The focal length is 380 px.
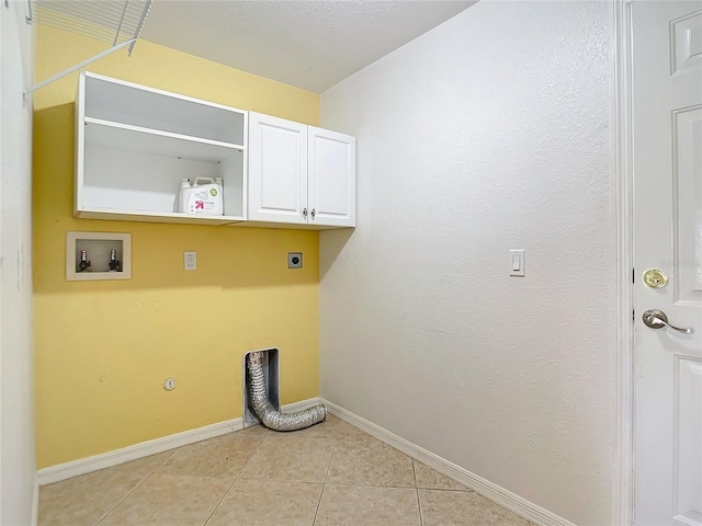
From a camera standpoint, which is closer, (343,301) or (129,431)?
(129,431)

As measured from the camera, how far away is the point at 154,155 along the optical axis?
235 centimetres

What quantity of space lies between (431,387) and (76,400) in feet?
6.54

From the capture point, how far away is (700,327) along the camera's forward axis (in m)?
1.35

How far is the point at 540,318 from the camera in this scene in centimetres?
175

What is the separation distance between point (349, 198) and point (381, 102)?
0.67 meters

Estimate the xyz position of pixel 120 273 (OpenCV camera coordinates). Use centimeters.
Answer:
(-136, 6, 225)

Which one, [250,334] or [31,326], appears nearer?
[31,326]

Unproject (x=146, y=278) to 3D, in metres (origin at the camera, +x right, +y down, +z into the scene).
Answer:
(-1.25, 0.10, 2.35)

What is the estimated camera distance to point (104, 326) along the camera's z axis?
2.21 metres

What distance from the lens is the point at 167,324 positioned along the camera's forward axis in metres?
2.42

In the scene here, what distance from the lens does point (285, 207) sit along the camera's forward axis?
243cm

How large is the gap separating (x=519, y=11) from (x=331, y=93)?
150 centimetres

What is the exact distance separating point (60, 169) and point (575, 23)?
8.51 feet

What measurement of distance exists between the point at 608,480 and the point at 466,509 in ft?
2.14

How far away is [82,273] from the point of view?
212 cm

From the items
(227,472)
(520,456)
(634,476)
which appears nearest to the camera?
(634,476)

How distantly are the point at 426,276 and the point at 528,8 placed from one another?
1410mm

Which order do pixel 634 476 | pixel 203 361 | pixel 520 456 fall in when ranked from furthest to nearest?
pixel 203 361, pixel 520 456, pixel 634 476

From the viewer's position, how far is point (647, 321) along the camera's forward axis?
1453mm

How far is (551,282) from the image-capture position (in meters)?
1.71

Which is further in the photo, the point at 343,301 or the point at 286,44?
the point at 343,301

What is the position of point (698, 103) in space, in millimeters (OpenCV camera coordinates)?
(1217, -559, 1341)
